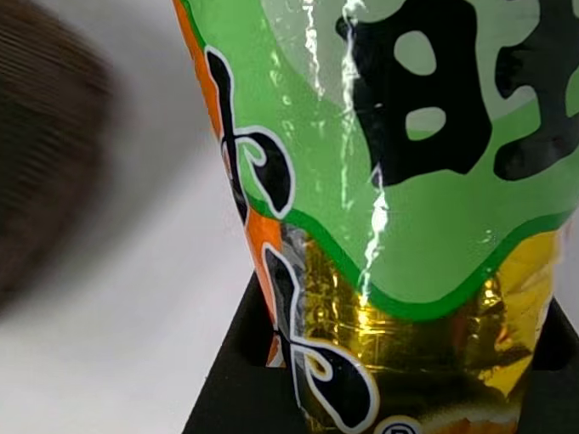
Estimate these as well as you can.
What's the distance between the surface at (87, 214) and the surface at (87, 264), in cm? 3.8
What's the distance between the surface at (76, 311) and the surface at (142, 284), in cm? 4.7
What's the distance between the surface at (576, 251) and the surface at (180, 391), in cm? 31.7
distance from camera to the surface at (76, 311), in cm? 39.2
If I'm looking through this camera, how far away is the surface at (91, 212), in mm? 413
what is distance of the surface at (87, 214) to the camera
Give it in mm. 413
